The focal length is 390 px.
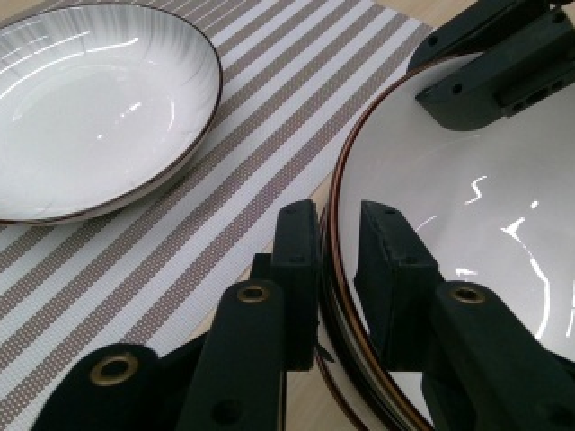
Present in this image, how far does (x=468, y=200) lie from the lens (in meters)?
0.15

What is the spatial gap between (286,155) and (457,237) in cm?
12.9

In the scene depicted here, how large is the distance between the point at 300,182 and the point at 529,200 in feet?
0.42

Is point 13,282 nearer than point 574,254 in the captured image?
No

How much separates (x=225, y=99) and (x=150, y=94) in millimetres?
51

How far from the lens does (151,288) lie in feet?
0.69

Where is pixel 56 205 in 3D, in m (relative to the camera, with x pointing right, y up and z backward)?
(-0.130, 0.006, -0.224)

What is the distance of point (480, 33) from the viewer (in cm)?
10.0

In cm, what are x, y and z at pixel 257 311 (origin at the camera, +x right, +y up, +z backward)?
(-0.5, -1.5, -6.2)

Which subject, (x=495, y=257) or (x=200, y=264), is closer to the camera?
(x=495, y=257)

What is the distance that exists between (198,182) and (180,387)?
0.624ft

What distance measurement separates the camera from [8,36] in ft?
0.90

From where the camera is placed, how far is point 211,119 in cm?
22.3

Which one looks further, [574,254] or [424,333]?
[574,254]

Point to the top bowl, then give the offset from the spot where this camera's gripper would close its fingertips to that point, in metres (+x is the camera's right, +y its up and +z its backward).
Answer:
(505, 223), offset (0.073, 0.004, -0.039)

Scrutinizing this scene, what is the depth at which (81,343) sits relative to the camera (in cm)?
19.6

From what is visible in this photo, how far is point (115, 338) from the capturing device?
197 mm

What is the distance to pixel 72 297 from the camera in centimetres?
20.9
